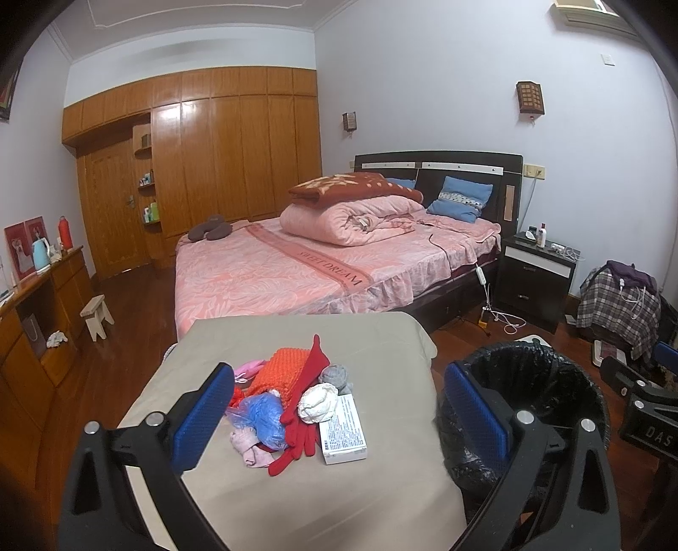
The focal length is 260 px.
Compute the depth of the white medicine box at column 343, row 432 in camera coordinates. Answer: Around 30.3 cm
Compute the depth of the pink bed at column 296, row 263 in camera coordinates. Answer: Around 113.4 cm
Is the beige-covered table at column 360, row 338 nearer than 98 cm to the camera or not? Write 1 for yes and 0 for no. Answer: 1
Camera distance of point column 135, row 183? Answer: Around 232.1 cm
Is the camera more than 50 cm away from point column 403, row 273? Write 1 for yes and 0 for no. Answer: 1
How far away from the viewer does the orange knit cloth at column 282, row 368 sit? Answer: Around 40.2 cm
